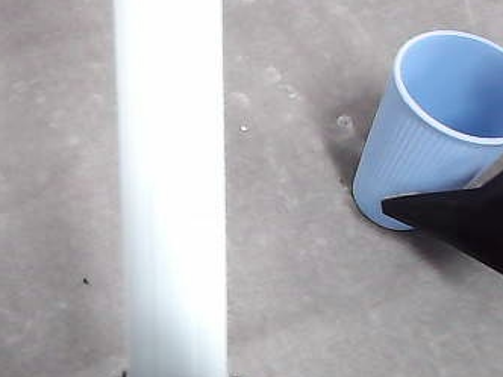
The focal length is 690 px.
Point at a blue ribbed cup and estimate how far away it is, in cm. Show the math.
Position in the image: (461, 102)
Opposite edges: (391, 77), (475, 177)
Span in the image = sqrt((475 - 391)^2 + (177 - 77)^2) = 131 px
Real span: about 7.6 cm
Distance from the camera = focal length * real span / span in the image = 690 * 7.6 / 131 = 40.0 cm
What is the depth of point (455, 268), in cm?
45.4
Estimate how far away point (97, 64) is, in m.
0.500
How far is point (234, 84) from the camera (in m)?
0.510
